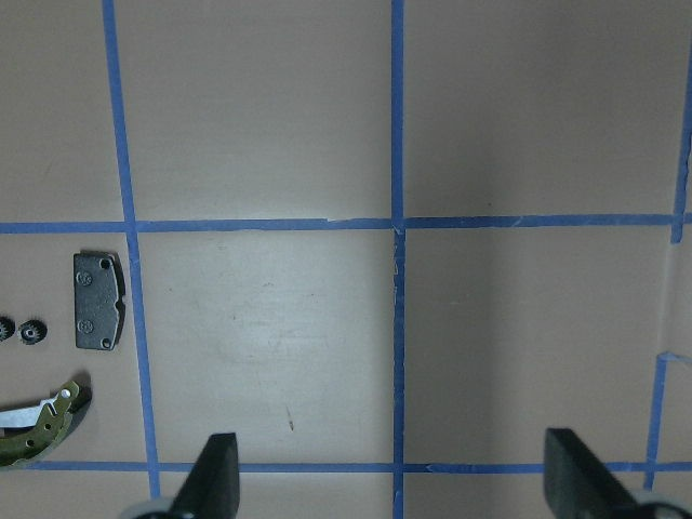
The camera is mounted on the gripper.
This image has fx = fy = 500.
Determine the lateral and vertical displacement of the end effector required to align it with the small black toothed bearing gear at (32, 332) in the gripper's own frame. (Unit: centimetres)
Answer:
Go 31.0 cm to the left and 4.3 cm down.
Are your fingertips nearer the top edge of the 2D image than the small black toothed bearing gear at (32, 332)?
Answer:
No.
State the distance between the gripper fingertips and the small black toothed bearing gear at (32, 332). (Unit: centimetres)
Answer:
I estimate 43.4 cm.
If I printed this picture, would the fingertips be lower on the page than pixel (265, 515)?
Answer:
No.
